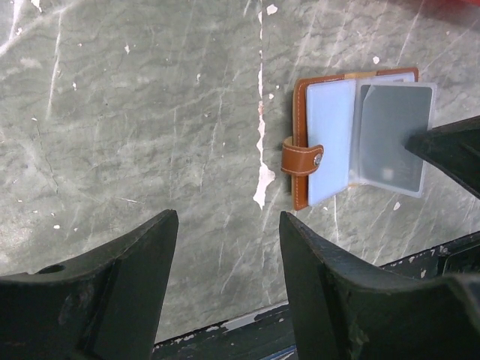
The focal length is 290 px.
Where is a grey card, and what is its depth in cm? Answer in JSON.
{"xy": [395, 109], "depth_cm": 22.3}
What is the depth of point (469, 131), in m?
0.18
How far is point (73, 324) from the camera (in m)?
0.06
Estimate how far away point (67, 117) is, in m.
0.17
